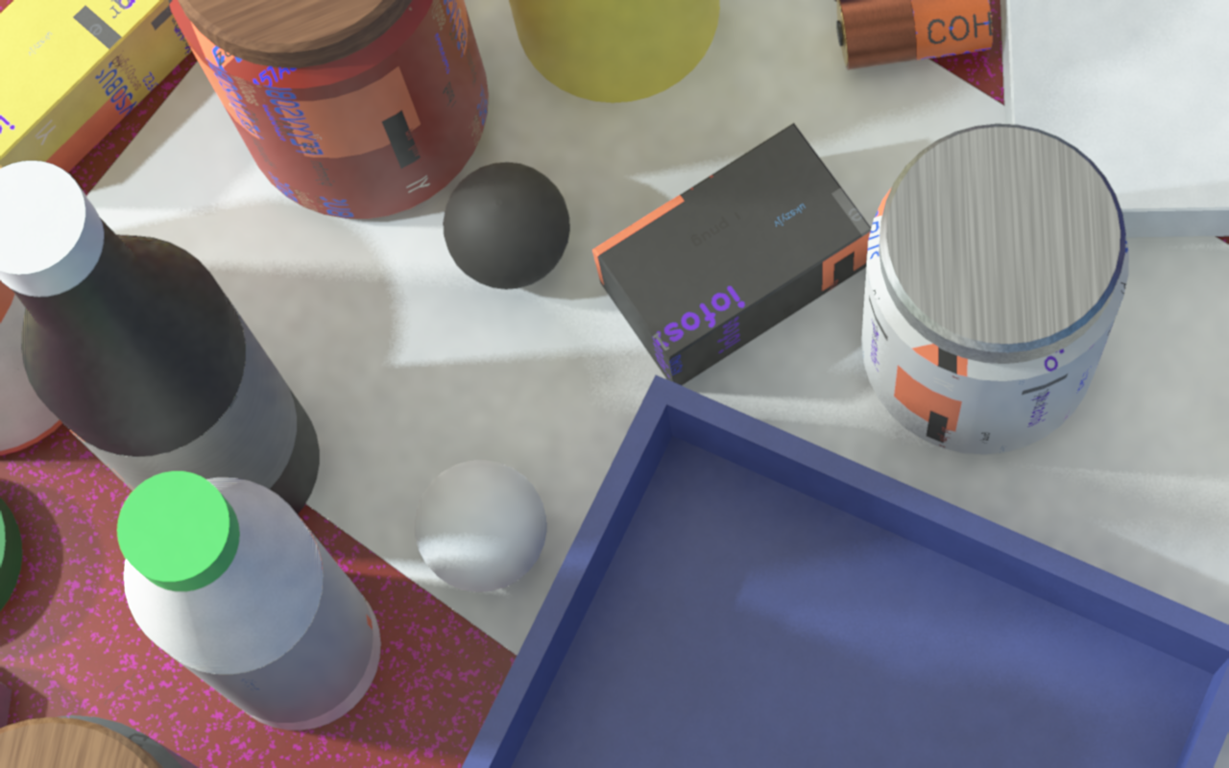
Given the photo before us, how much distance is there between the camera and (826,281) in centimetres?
82.0

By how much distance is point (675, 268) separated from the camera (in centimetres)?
80.2

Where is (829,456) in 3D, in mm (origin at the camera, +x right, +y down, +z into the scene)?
(68, 23, 774)

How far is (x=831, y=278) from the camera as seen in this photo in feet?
2.692

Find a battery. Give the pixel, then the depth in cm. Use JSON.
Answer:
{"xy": [910, 30], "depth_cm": 83.3}

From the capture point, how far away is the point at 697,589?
80.2 cm

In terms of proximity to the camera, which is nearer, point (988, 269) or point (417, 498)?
point (988, 269)

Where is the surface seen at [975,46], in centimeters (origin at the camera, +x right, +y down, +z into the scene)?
(12.3, -11.5, 83.9)

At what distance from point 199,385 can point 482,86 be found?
19.6cm

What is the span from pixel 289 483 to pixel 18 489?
10.3 centimetres

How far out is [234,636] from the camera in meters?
0.681

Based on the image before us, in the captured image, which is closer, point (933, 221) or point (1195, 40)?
point (933, 221)

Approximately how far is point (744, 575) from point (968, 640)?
7.5 cm

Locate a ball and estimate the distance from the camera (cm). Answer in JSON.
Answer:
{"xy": [506, 226], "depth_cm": 80.4}

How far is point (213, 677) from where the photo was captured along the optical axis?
0.714 meters

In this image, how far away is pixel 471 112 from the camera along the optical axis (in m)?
0.830

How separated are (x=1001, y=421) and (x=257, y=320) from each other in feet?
0.846

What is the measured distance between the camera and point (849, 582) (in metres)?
0.799
